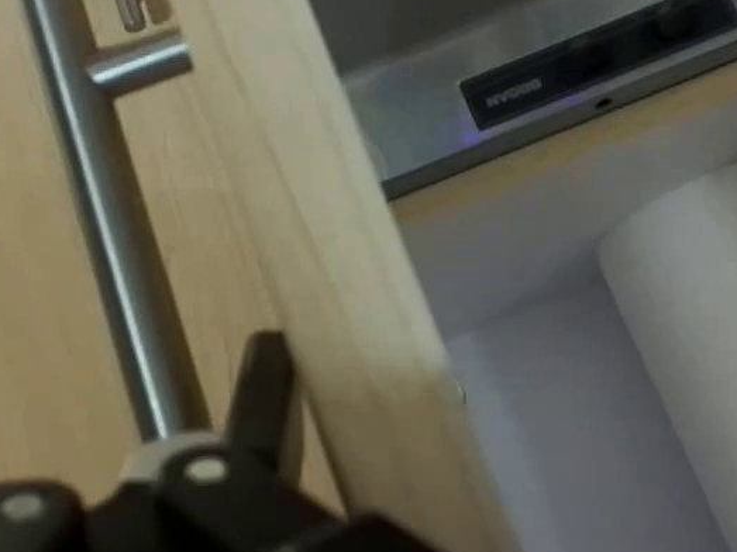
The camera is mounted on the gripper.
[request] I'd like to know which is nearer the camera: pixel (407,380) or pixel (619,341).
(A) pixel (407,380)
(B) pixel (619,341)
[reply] (A)
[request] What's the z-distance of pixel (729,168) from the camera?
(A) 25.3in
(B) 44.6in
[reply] (A)
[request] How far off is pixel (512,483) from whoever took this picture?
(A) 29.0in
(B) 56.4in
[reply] (A)
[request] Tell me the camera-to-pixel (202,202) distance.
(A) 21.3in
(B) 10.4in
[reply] (A)
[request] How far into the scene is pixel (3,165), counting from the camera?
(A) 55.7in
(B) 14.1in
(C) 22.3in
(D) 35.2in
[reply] (C)
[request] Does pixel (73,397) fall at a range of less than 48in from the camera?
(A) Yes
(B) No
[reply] (A)
